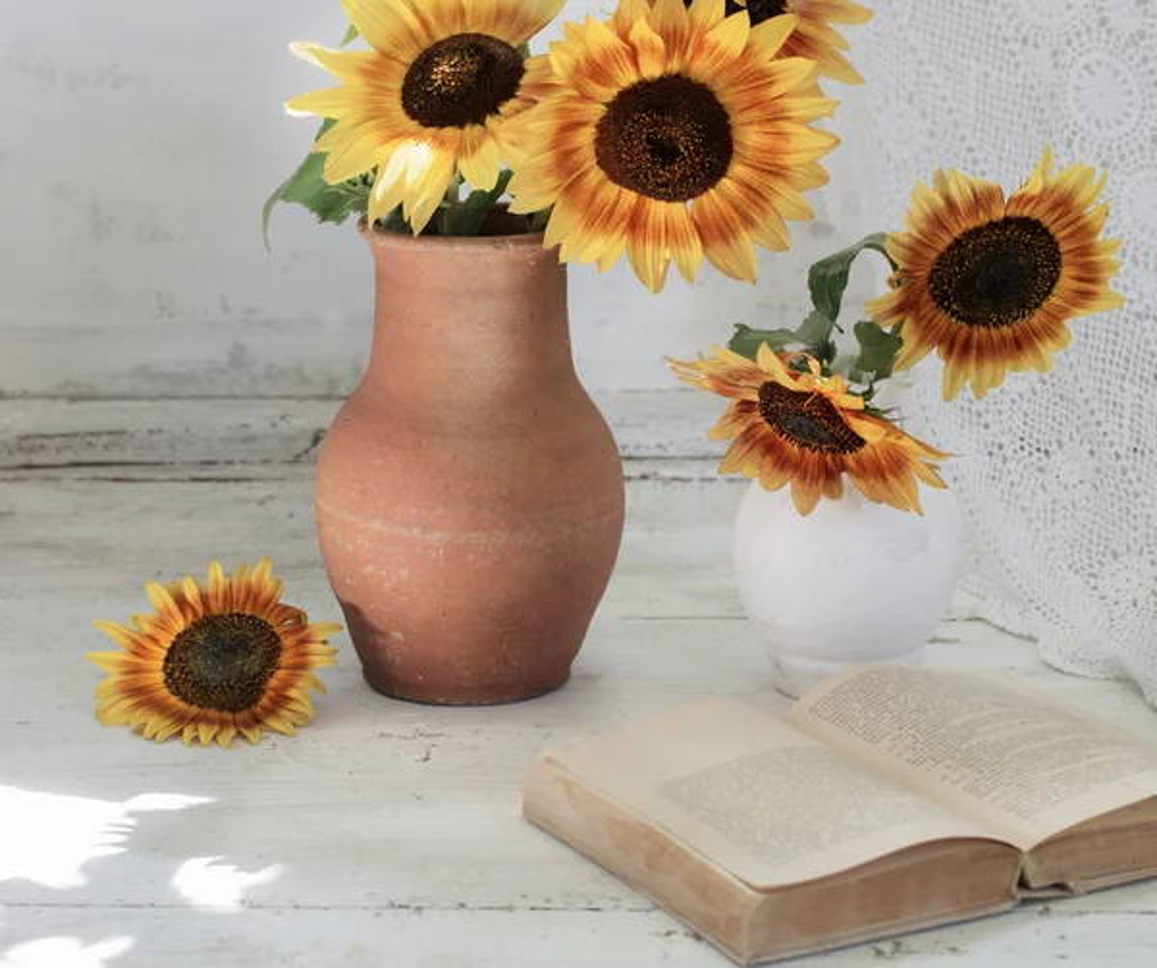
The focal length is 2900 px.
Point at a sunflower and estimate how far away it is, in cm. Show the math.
Pixel: (808, 432)
Endpoints: (668, 361), (943, 488)
Size in the image = √((943 - 668)² + (488 - 361)²) = 303 px
Actual size ≈ 14.6 cm
Distance = focal length × actual size / size in the image = 2900 × 14.6 / 303 = 139.7 cm
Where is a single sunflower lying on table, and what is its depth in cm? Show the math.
Pixel: (215, 660)
Endpoints: (97, 687), (340, 631)
Size in the image = √((340 - 97)² + (687 - 631)²) = 249 px
Actual size ≈ 12.4 cm
Distance = focal length × actual size / size in the image = 2900 × 12.4 / 249 = 144.4 cm
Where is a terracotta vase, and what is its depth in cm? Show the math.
Pixel: (467, 477)
Endpoints: (467, 242), (467, 704)
Size in the image = 704 - 242 = 462 px
Actual size ≈ 22.9 cm
Distance = focal length × actual size / size in the image = 2900 × 22.9 / 462 = 143.7 cm
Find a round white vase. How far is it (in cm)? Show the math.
Pixel: (845, 579)
Endpoints: (741, 594), (963, 562)
Size in the image = √((963 - 741)² + (594 - 562)²) = 224 px
Actual size ≈ 11.2 cm
Distance = focal length × actual size / size in the image = 2900 × 11.2 / 224 = 145.0 cm
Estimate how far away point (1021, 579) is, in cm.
162.9
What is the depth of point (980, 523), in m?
1.68
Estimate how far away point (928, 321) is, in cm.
138.5
